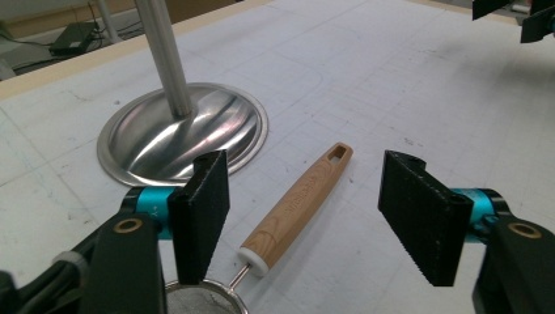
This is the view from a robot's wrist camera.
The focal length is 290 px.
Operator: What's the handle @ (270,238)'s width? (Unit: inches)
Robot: Something like 0.8 inches.
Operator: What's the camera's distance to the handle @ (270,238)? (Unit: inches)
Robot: I'd say 6.3 inches.
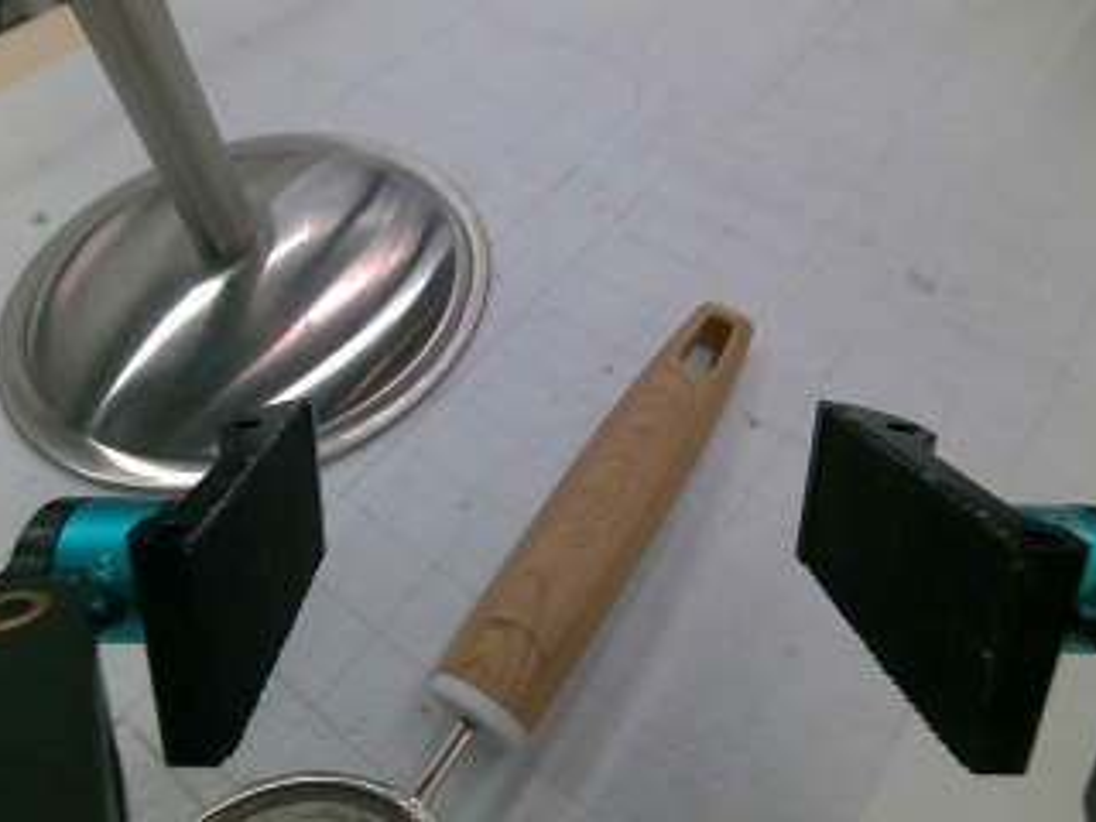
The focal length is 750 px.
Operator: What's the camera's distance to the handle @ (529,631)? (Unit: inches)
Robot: I'd say 5.5 inches.
